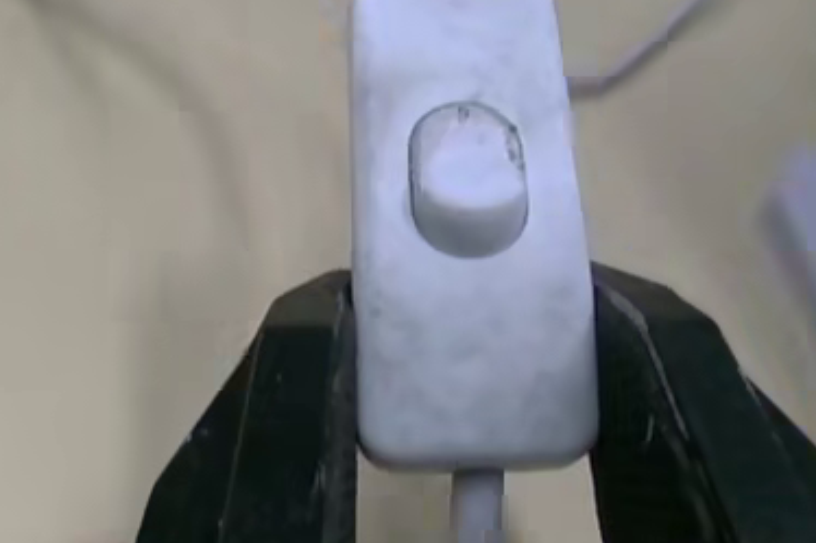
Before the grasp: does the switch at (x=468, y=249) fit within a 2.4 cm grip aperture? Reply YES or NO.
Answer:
YES
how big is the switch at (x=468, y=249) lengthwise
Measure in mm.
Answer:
It measures roughly 16 mm.
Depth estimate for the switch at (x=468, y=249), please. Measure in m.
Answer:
I'd say 0.086 m.
